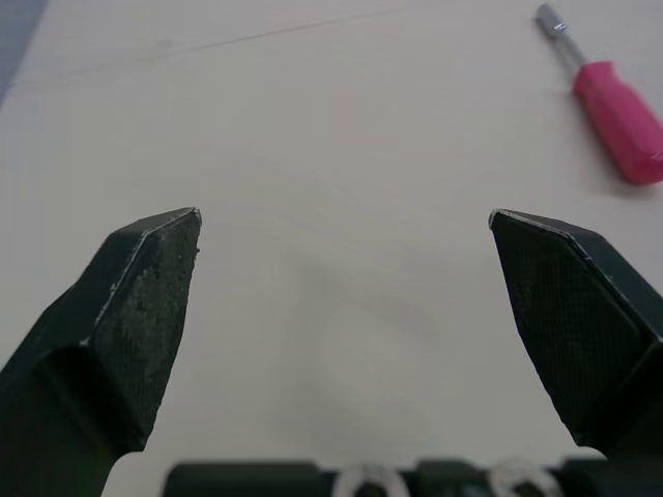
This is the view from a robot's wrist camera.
the spot at (155, 388) depth value ... 7.0 centimetres
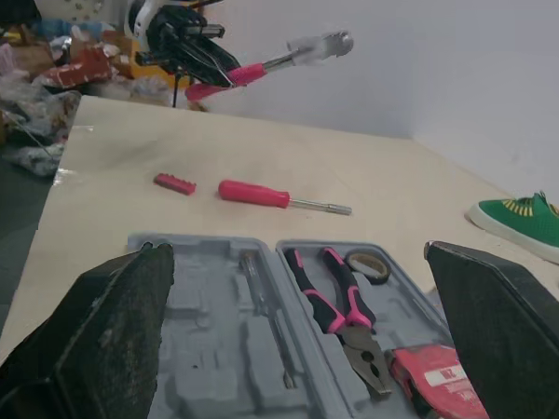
the spot at (279, 395) depth value ... 20.6 centimetres
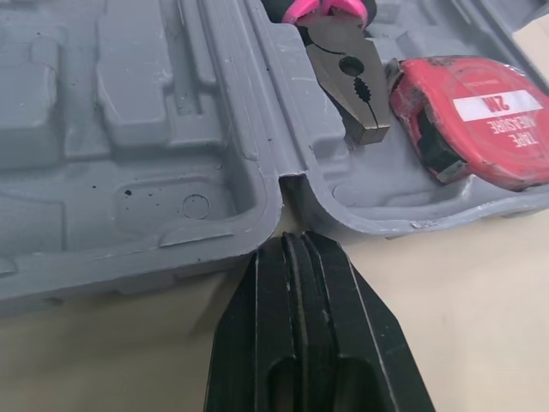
the spot at (220, 245) depth value ... 7.5 centimetres
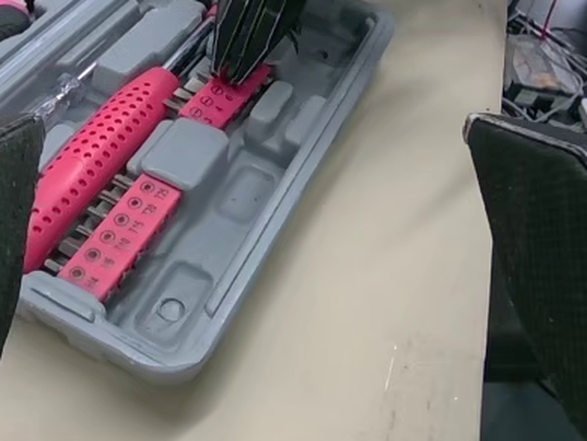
the spot at (44, 235) depth value ... 18.2 centimetres
